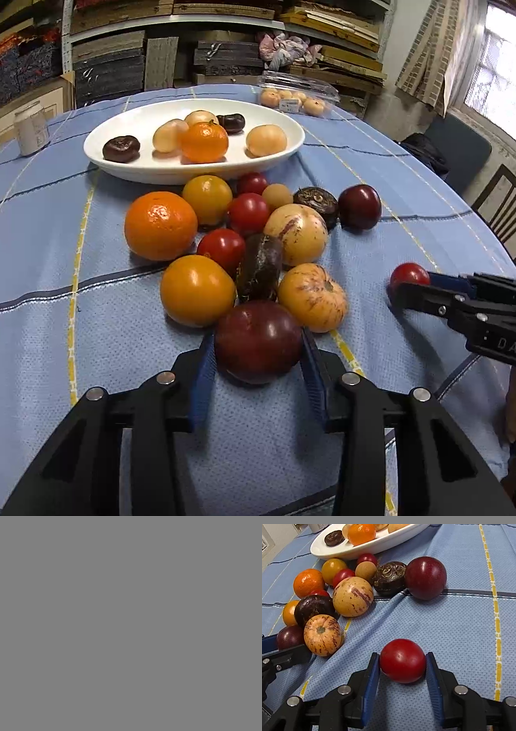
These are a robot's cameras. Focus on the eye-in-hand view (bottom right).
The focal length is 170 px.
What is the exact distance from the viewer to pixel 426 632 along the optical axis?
145mm

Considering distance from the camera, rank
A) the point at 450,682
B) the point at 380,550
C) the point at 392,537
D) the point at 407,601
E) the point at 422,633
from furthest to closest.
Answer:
1. the point at 380,550
2. the point at 392,537
3. the point at 407,601
4. the point at 422,633
5. the point at 450,682

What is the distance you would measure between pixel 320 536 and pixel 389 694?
0.343m

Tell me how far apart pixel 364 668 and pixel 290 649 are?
0.072 meters

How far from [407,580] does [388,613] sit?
38mm

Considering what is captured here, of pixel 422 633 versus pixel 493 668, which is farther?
pixel 422 633

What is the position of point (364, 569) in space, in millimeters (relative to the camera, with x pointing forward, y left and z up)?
(189, 29, 67)

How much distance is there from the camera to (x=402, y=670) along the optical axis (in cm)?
10.5

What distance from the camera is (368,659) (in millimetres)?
150

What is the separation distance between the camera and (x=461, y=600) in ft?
0.494

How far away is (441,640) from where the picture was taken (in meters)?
0.136

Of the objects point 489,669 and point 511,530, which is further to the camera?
point 511,530

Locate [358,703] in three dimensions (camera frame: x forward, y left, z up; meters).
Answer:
(0.073, 0.015, -0.035)

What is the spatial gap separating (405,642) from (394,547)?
182 millimetres

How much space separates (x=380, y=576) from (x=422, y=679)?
0.114 metres

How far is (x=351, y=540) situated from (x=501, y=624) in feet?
0.786

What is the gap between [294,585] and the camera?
0.213m

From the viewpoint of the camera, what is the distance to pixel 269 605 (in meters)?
0.294

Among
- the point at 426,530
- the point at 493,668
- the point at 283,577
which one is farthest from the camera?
the point at 283,577

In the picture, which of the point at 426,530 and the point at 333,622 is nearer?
the point at 333,622

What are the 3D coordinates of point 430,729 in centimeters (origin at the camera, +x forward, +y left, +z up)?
(10.0, -2.7, -7.1)

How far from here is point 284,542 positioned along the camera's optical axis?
3.895 ft

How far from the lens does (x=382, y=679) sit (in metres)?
0.135
